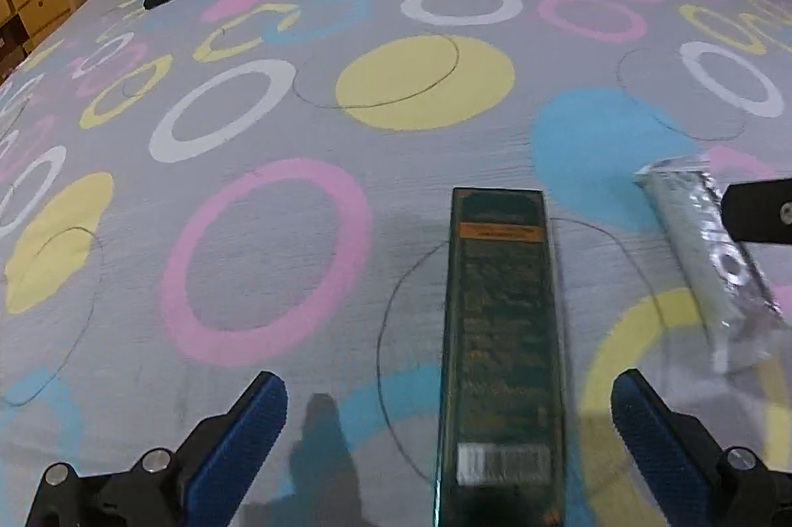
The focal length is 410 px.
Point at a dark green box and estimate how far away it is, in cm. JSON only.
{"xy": [499, 480], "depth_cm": 9.5}
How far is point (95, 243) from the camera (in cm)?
16.4
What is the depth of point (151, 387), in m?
0.12
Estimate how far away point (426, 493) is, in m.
0.11
